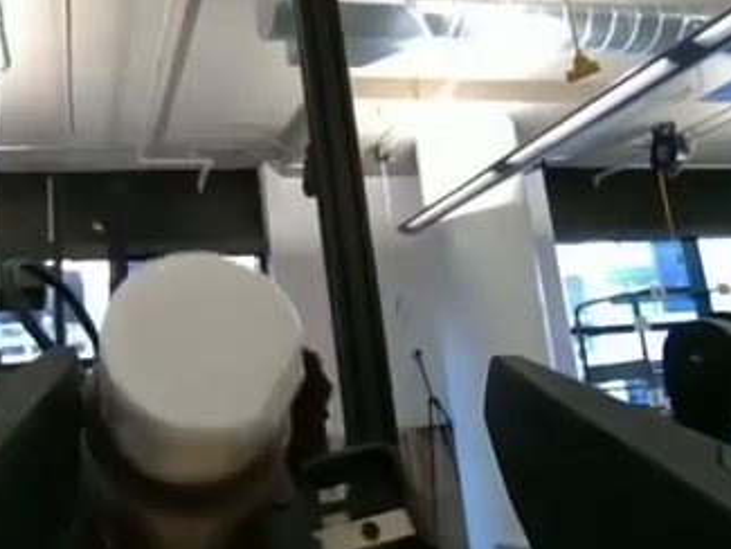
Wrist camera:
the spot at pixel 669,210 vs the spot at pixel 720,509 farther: the spot at pixel 669,210
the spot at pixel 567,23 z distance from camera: 11.0 ft
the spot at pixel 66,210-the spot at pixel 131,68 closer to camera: the spot at pixel 131,68
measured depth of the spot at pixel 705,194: 19.2 ft
